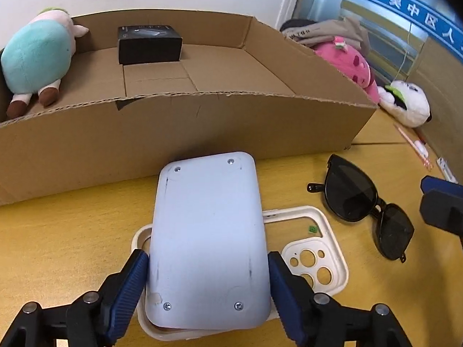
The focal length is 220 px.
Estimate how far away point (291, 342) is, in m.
0.111
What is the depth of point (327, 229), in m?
0.161
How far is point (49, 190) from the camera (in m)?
0.131
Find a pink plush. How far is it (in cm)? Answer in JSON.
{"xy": [341, 55], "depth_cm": 34.5}
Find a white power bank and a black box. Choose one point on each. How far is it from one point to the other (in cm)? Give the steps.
White power bank: at (209, 264), depth ~ 10.5 cm
Black box: at (140, 43), depth ~ 25.9 cm
Offset in the image plane ~ 26.9 cm
Depth offset = 25.9 - 10.5 = 15.4 cm
Total distance = sqrt(offset in the image plane**2 + depth offset**2) = sqrt(26.9**2 + 15.4**2) = 31.0 cm
